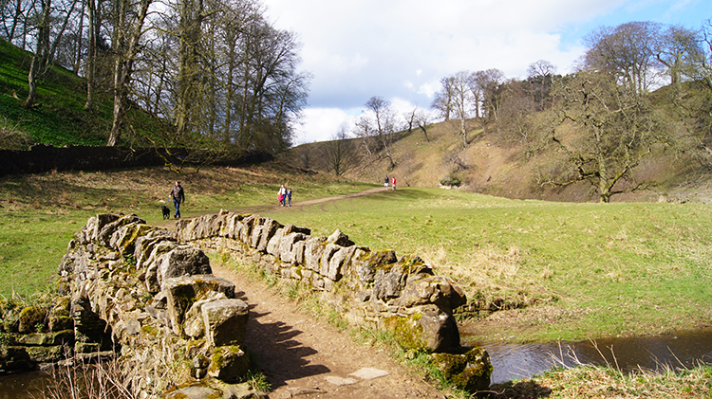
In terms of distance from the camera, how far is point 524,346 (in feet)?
26.1

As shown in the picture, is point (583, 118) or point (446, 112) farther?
point (446, 112)

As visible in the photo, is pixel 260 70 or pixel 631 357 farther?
pixel 260 70

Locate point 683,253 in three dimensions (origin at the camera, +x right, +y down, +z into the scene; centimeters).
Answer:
(1074, 178, 1391)

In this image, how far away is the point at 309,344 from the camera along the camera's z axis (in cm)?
595

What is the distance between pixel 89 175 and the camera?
23.4 metres

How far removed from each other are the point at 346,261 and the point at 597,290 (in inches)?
300

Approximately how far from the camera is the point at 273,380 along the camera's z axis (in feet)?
15.1

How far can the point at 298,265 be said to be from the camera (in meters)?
7.99

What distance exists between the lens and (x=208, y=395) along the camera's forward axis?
3.84m

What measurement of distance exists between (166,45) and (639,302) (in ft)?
65.6

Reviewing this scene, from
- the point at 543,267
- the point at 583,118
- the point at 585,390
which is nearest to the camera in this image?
the point at 585,390

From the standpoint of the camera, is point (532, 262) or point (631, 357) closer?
point (631, 357)

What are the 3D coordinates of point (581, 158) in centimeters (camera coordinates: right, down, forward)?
(1568, -284, 2945)

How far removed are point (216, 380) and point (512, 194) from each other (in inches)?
1939

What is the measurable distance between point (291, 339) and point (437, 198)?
2792 centimetres

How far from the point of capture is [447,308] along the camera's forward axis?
521cm

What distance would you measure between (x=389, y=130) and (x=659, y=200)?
52547 mm

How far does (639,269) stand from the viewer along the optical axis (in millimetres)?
12391

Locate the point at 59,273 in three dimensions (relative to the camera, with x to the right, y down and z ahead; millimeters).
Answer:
(-7671, 1915, 10953)

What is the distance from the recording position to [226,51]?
21.8 metres

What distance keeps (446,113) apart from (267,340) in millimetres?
74286

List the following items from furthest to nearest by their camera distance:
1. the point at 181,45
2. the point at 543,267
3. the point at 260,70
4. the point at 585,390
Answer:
the point at 260,70
the point at 181,45
the point at 543,267
the point at 585,390
